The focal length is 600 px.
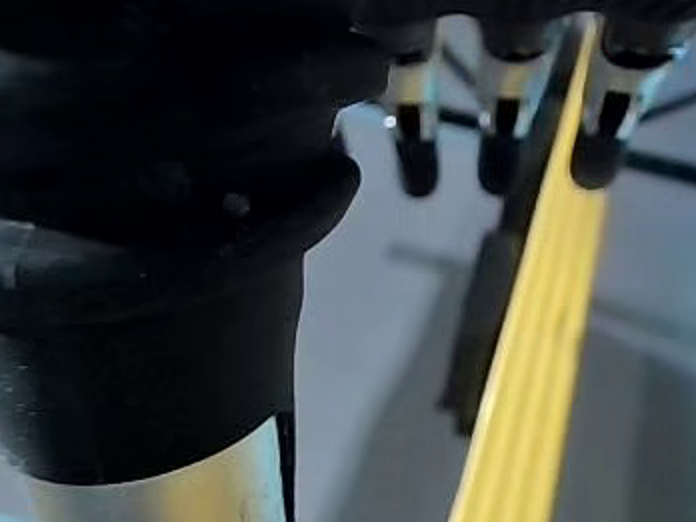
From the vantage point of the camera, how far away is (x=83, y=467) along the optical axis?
0.07 m

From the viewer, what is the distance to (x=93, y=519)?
0.238ft

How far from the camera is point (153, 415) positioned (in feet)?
0.23

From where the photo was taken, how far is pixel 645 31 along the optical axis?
0.10m

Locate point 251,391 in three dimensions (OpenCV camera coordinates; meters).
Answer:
(-0.011, 0.015, 0.073)

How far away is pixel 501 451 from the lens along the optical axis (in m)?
0.38

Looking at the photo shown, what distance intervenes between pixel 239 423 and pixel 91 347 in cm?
2.0

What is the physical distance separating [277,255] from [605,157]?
5.20 inches

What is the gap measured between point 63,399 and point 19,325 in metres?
0.01

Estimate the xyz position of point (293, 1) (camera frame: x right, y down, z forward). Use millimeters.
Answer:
(-5, -24, 57)

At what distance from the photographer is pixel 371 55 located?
0.07 metres

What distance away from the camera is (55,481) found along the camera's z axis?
71 millimetres

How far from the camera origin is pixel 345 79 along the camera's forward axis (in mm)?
64

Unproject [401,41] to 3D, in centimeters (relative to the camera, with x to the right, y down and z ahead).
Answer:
(1.1, -4.5, 12.3)

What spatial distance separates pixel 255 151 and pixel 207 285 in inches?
0.52

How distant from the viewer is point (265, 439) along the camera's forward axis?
0.08 metres
